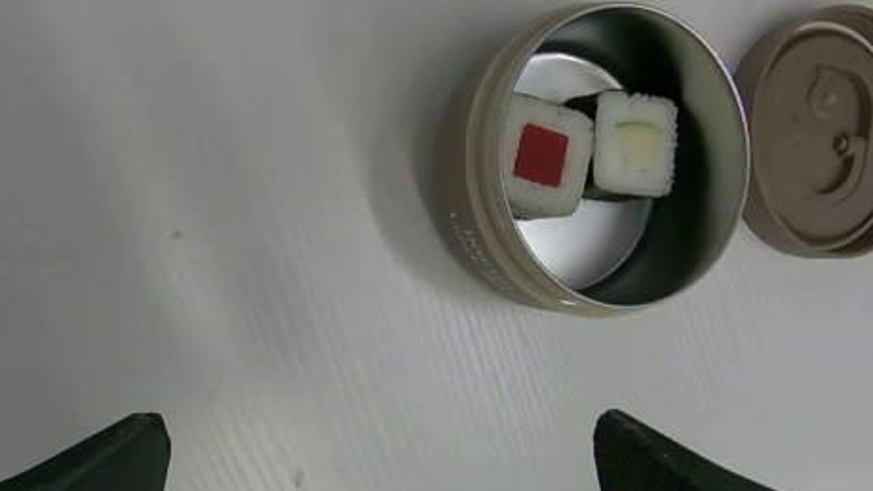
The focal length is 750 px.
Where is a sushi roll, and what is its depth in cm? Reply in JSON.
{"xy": [546, 136], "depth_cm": 27.8}
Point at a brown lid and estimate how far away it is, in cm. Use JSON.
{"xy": [835, 88], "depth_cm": 35.5}
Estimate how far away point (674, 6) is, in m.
0.33
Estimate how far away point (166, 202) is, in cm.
26.6
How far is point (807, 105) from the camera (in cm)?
35.1
